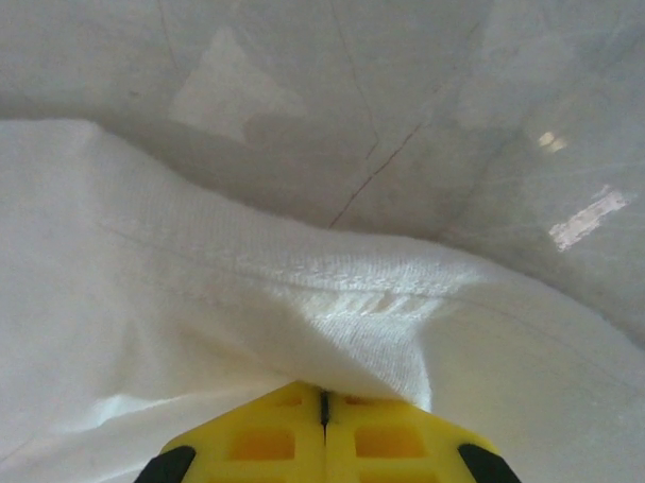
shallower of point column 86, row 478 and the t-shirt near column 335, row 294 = The t-shirt near column 335, row 294.
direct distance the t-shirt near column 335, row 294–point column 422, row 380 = 26 mm.
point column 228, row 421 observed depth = 71 mm.
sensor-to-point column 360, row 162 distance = 65 mm.
